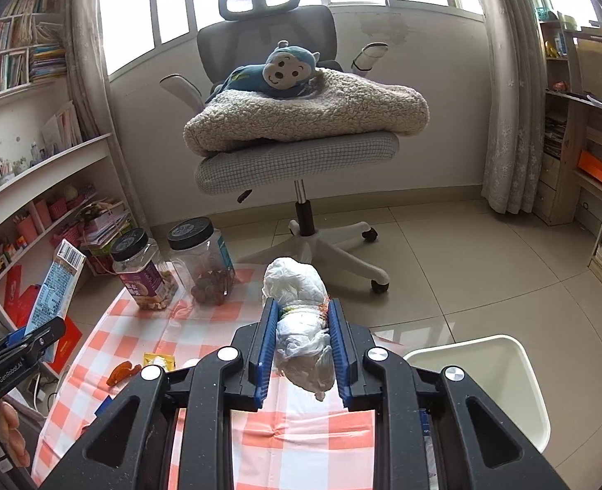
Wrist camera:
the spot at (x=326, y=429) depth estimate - 26.2 centimetres
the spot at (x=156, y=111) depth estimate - 106.3 centimetres
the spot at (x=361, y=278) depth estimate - 88.8 centimetres
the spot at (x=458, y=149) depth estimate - 112.4 centimetres
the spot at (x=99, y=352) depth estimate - 40.3 centimetres
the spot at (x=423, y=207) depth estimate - 125.4 centimetres
